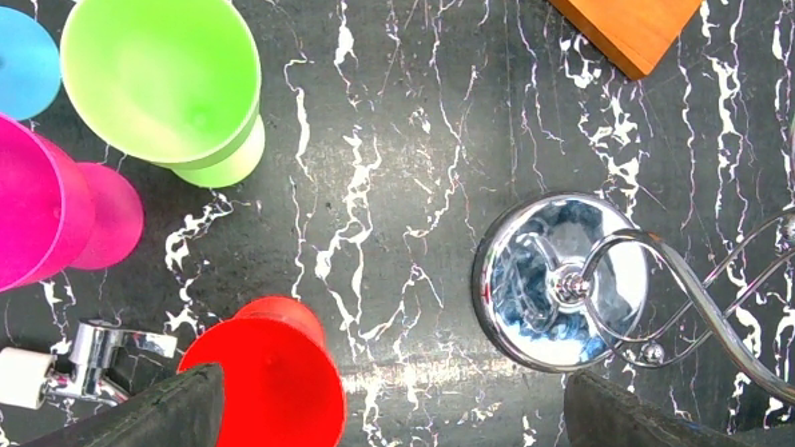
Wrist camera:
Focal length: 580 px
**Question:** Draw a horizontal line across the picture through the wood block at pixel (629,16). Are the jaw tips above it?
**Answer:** no

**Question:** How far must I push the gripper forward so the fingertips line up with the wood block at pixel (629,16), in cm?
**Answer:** 37.3 cm

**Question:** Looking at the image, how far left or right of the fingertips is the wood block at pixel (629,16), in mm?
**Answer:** right: 178 mm

